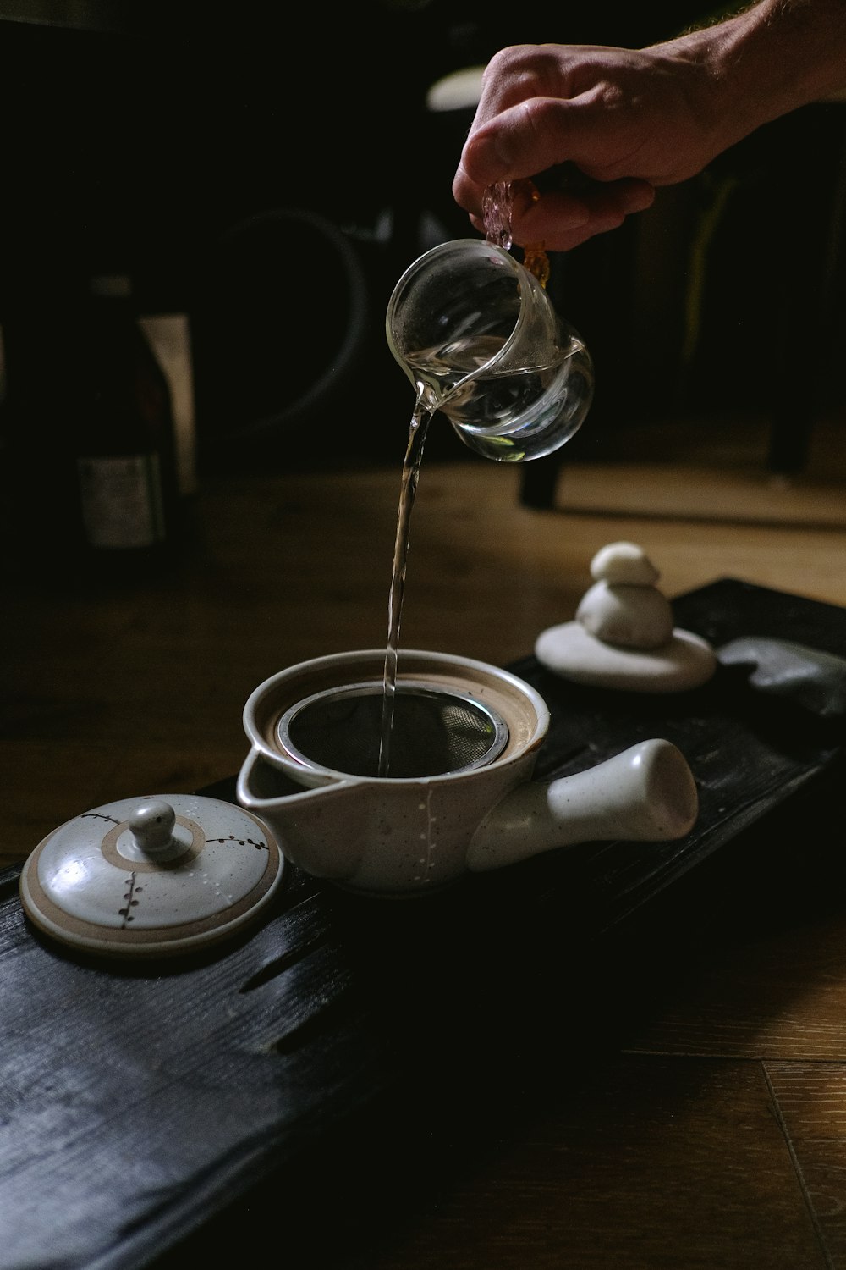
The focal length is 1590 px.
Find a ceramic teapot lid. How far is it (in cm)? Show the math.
Pixel: (152, 875)
Opposite edges: (20, 893), (282, 858)
Apparent size = sqrt((282 - 20)**2 + (893 - 858)**2) = 264 px
Physical size ~ 8.7 cm
Depth = focal length * physical size / apparent size = 1590 * 8.7 / 264 = 52.4 cm
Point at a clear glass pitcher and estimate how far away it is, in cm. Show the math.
Pixel: (490, 350)
Opposite edges: (419, 259), (561, 444)
Apparent size = sqrt((561 - 419)**2 + (444 - 259)**2) = 233 px
Physical size ~ 9.3 cm
Depth = focal length * physical size / apparent size = 1590 * 9.3 / 233 = 63.5 cm
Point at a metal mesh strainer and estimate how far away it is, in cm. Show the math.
Pixel: (414, 731)
Opposite edges: (277, 729), (508, 731)
Apparent size = sqrt((508 - 277)**2 + (731 - 729)**2) = 231 px
Physical size ~ 8.2 cm
Depth = focal length * physical size / apparent size = 1590 * 8.2 / 231 = 56.4 cm
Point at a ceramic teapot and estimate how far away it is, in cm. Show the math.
Pixel: (435, 779)
Opposite edges: (245, 759), (694, 802)
Apparent size = sqrt((694 - 245)**2 + (802 - 759)**2) = 451 px
Physical size ~ 14.6 cm
Depth = focal length * physical size / apparent size = 1590 * 14.6 / 451 = 51.5 cm
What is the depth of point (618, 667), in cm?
69.3
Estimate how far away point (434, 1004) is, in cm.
49.2
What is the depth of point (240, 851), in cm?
54.0
